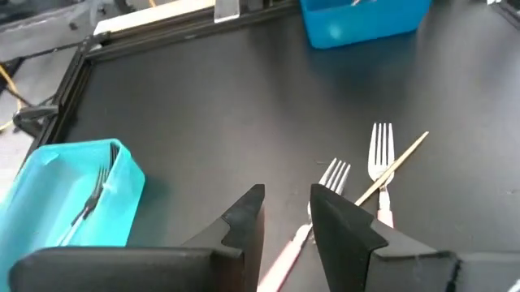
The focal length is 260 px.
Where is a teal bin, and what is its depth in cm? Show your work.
Pixel: (342, 23)
Endpoints: (305, 24), (418, 24)
Span in the image = 418 − 305 = 113 px
True span ≈ 17.3 cm
Distance = focal length × true span ÷ span in the image = 260 × 17.3 ÷ 113 = 39.8 cm
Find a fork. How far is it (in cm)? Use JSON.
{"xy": [379, 161], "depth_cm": 29.5}
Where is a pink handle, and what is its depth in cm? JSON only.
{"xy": [273, 280], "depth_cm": 25.1}
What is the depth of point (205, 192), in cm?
32.2
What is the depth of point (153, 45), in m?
0.525
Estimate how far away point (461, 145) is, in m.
0.290
